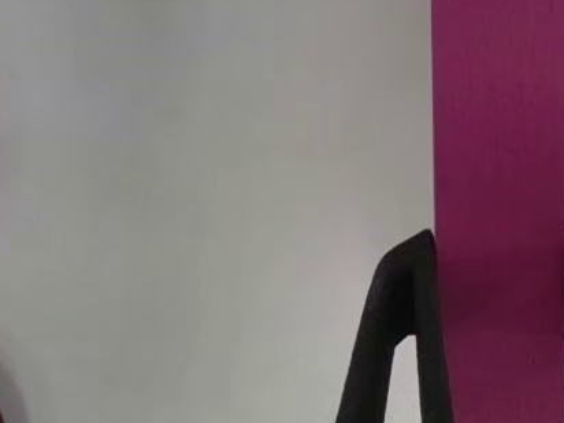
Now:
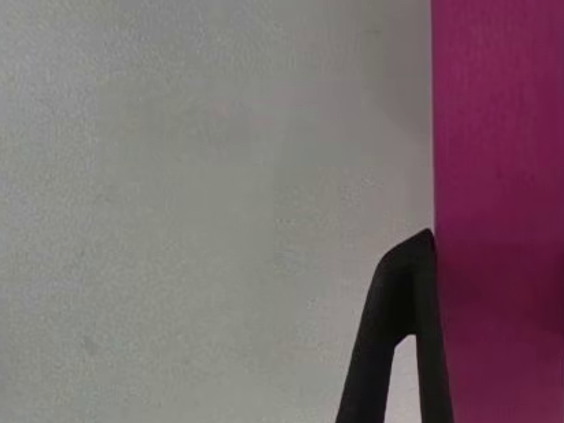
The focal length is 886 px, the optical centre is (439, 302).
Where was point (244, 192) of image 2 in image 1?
[240, 307]
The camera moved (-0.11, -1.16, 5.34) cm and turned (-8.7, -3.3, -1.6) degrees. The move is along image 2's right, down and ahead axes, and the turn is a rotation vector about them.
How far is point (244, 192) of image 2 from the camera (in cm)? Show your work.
Match in image 1: (240, 307)
Lens distortion: small
Without the rotation = (240, 307) rotated by (8.7, 3.3, 1.6) degrees = (293, 167)
Disparity in x = 293 - 244 = 49 px
Pixels from centre = 293 - 439 = -146 px
Depth = (focal length * move right - pixels from centre * move ahead) / disparity = (886 * (-0.11) - (-146) * 5.34) / 49 = (-97.46 - (-779.64)) / 49 = 682.18 / 49 = 13.9 cm
